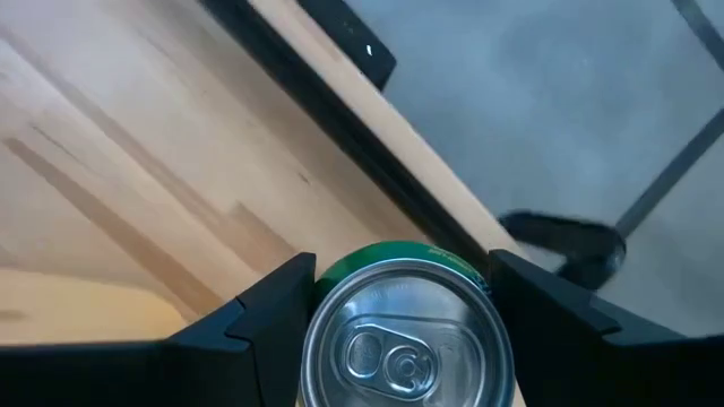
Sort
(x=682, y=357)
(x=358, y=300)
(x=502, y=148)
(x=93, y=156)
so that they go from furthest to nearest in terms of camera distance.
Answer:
(x=502, y=148) > (x=93, y=156) > (x=358, y=300) > (x=682, y=357)

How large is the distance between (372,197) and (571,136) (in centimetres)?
99.5

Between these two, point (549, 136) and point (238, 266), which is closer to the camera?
point (238, 266)

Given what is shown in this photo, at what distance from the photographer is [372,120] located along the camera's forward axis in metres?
0.236

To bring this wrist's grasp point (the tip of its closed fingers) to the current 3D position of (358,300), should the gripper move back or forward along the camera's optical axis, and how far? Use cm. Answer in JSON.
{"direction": "back", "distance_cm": 2.9}

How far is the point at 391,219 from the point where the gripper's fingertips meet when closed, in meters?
0.144

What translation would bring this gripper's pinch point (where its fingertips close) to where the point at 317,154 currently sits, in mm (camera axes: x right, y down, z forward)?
(-45, -51, 133)

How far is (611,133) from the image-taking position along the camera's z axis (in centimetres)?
106.9

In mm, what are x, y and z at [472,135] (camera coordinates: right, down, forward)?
(268, -180, 959)

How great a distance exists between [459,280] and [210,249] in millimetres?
194

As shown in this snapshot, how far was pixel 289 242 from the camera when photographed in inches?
9.52

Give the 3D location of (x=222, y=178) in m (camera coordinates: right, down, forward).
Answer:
(-0.093, -0.016, 0.232)

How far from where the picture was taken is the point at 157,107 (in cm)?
22.4

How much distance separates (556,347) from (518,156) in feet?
3.322

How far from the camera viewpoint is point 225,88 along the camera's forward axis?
0.230m

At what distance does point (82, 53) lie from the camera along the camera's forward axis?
215mm

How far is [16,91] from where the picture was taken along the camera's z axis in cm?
21.1

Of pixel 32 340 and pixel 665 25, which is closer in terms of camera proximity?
pixel 32 340

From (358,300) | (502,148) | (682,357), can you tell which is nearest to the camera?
(682,357)

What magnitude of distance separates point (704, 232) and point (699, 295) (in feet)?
0.673

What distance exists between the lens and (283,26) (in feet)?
0.732

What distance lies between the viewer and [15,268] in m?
0.216

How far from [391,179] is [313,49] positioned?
9.6 cm

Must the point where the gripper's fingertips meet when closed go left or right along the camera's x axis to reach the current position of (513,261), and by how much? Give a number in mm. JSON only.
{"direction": "right", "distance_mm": 27}

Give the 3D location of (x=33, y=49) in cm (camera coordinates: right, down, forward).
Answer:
(-19.5, -9.0, 21.1)

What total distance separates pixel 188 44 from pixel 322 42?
8.3cm

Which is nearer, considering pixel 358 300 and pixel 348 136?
pixel 358 300
